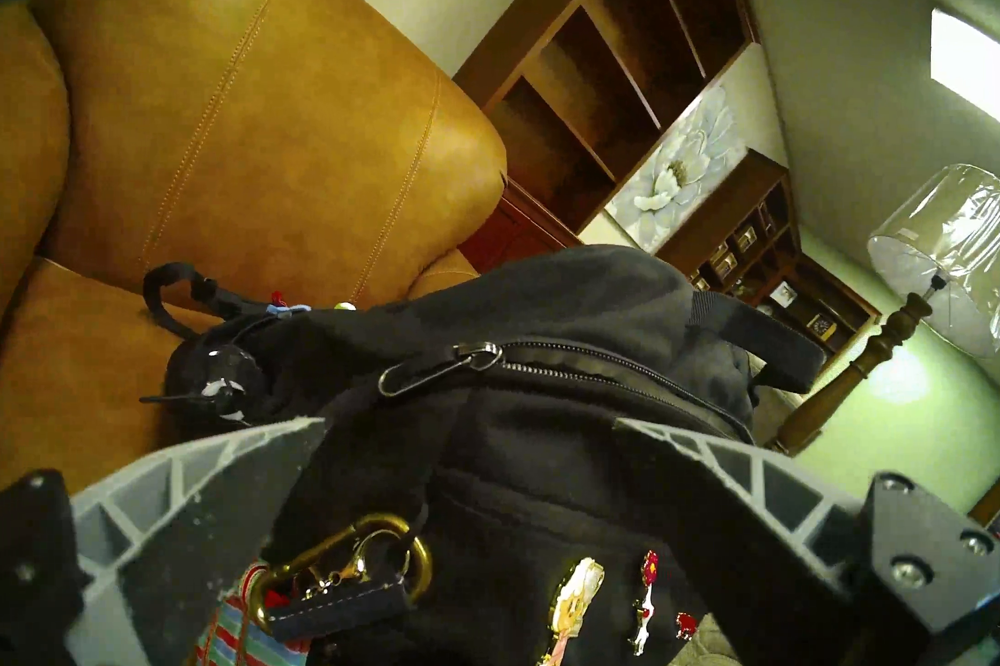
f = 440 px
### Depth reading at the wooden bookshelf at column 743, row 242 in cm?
324.1 cm

